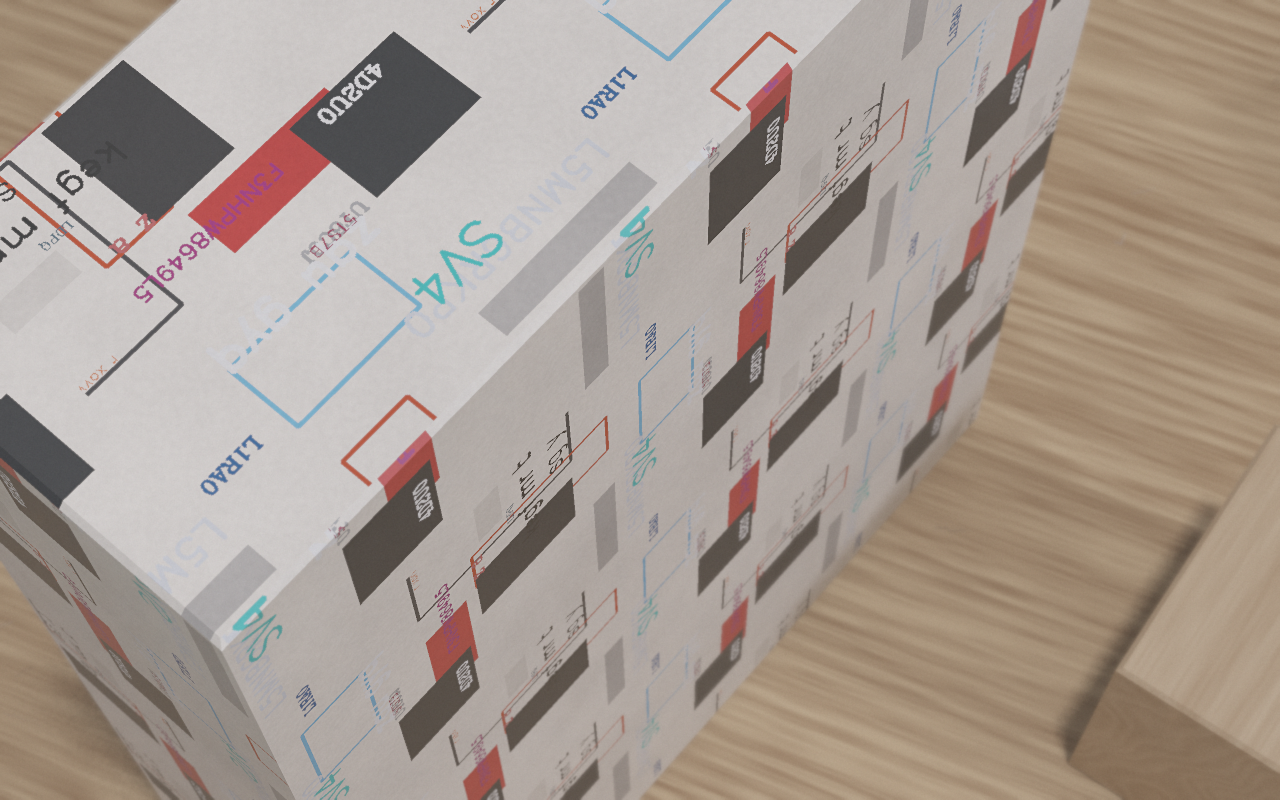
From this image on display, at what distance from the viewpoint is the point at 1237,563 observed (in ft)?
1.367

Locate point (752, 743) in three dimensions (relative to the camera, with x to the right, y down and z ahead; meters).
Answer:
(0.021, 0.064, 0.461)

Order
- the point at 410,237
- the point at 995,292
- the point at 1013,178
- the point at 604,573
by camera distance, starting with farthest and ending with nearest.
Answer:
1. the point at 995,292
2. the point at 1013,178
3. the point at 604,573
4. the point at 410,237

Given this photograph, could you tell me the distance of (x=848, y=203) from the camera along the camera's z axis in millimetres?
323

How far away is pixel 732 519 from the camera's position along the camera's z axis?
0.379m

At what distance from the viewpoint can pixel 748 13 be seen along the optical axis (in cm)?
27.5

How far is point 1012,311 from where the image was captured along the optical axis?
0.499 m

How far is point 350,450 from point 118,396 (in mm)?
25

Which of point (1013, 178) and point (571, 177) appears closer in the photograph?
point (571, 177)

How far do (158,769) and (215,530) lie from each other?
0.504 feet

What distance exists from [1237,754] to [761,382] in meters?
0.120

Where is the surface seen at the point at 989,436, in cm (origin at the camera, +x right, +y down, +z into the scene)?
(6.9, 0.7, 48.7)

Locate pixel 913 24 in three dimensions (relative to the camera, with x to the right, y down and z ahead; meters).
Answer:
(0.033, -0.045, 0.297)

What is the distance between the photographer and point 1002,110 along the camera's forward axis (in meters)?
0.356

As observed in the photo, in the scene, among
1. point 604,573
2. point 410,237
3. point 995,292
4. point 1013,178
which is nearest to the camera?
point 410,237

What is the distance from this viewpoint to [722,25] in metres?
0.274

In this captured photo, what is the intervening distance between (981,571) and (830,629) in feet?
0.104

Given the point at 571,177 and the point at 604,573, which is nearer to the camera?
the point at 571,177

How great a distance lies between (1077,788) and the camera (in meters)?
0.457

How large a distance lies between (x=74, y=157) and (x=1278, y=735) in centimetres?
22.9

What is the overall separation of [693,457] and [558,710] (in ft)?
0.167

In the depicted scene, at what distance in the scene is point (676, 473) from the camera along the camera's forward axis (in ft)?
1.107

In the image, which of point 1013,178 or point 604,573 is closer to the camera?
point 604,573
